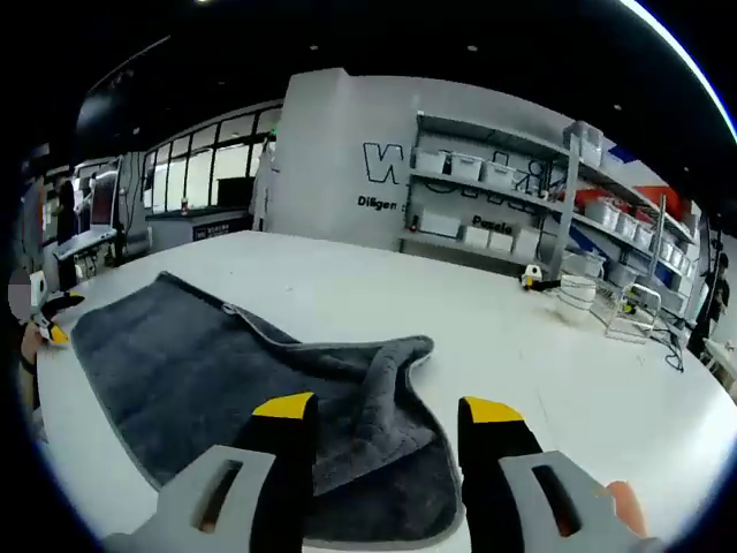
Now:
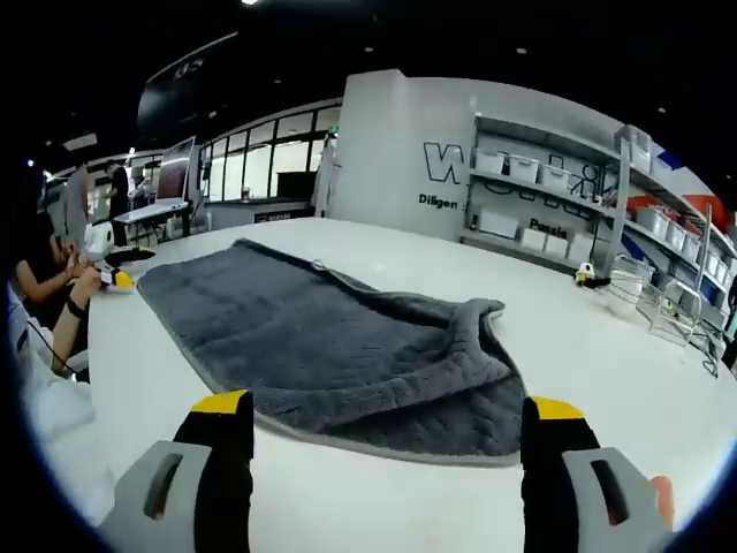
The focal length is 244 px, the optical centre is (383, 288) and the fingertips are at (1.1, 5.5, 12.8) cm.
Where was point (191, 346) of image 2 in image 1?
[116, 421]
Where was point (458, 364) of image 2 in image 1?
[369, 441]
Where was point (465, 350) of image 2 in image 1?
[377, 422]
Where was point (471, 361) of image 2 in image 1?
[384, 435]
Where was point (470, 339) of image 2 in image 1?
[384, 405]
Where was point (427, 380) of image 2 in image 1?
[336, 465]
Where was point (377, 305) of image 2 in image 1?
[287, 359]
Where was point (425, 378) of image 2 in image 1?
[334, 462]
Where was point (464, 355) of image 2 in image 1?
[376, 428]
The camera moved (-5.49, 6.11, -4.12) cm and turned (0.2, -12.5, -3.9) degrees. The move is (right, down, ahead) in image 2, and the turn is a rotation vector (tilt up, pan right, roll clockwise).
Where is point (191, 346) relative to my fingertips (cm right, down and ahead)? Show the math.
In image 1: (116, 421)
Lens distortion: too large to triangulate
Depth ≈ 20.4 cm
Right of the camera ≈ -21.4 cm
Down from the camera ≈ 6.5 cm
From the fingertips = (right, down, depth) − fingertips = (-21.4, 6.5, 20.4) − (1.1, 5.5, 12.8) = (-22.5, 1.0, 7.6) cm
Would closing now pinch that exact spot? no
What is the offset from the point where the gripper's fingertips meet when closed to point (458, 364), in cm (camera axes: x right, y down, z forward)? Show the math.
In image 1: (369, 441)
Lens distortion: too large to triangulate
Depth ≈ 19.8 cm
Right of the camera ≈ 6.6 cm
Down from the camera ≈ 6.7 cm
From the fingertips = (right, down, depth) − fingertips = (6.6, 6.7, 19.8) − (1.1, 5.5, 12.8) = (5.5, 1.2, 7.0) cm
Would closing now pinch that exact spot? no
